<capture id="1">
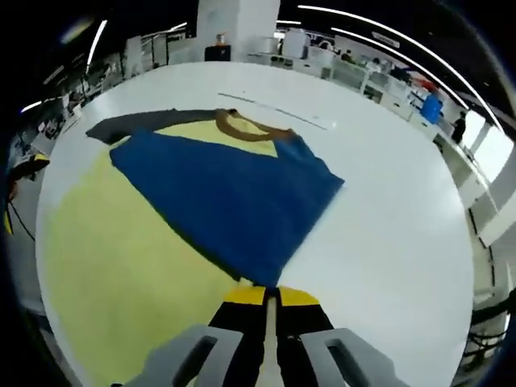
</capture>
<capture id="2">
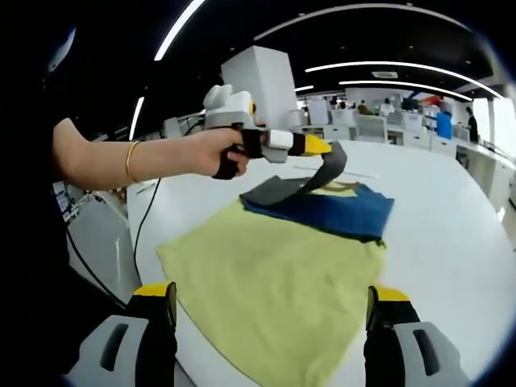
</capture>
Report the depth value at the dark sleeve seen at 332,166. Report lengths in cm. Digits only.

23

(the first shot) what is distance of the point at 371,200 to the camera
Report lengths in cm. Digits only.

19

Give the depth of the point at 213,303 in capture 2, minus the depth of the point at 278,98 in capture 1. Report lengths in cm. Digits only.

-17

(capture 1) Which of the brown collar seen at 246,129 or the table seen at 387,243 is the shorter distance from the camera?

table

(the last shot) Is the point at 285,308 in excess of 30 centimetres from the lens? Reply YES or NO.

NO.

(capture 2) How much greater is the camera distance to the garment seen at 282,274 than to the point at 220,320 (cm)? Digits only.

5

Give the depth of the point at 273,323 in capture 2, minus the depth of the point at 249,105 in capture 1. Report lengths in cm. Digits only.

-16

